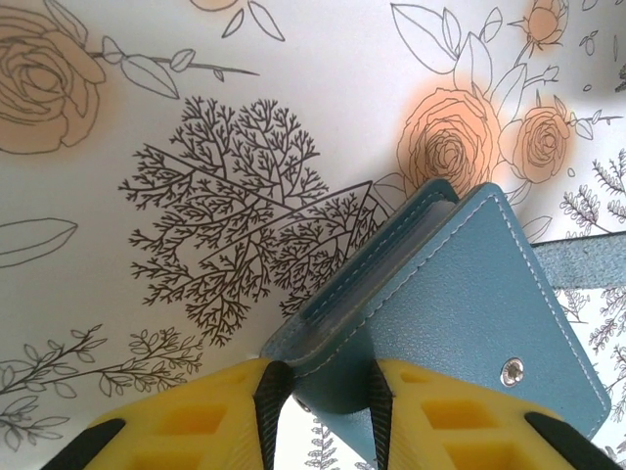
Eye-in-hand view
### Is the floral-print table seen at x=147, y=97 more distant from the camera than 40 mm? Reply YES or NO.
YES

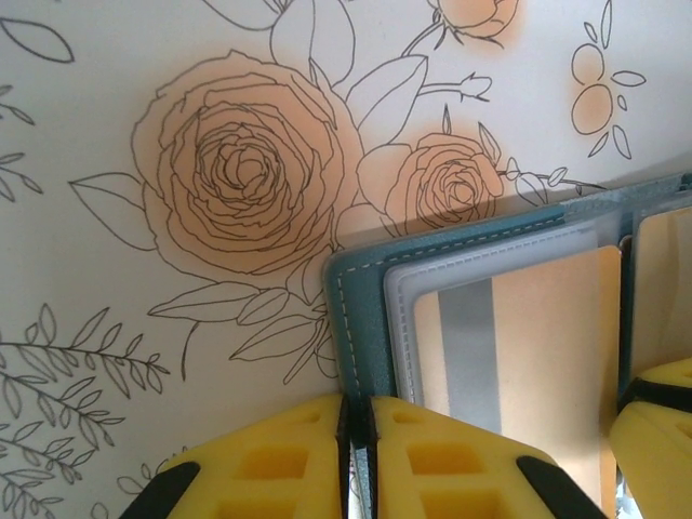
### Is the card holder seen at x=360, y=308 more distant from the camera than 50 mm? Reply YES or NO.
YES

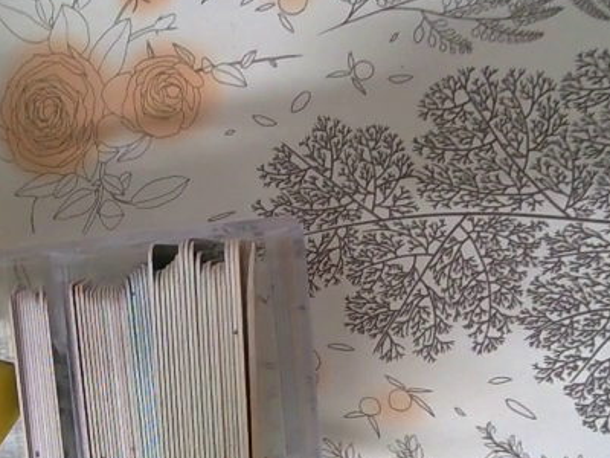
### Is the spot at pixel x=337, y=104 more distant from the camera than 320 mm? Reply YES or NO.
NO

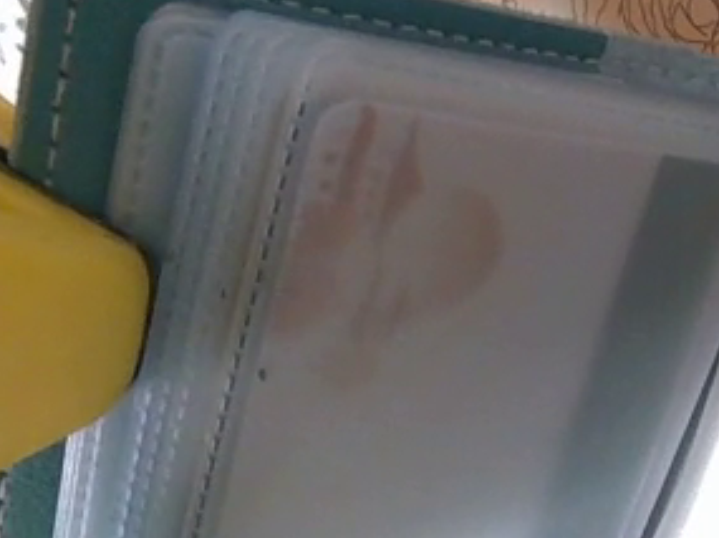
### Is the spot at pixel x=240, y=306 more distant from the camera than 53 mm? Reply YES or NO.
YES

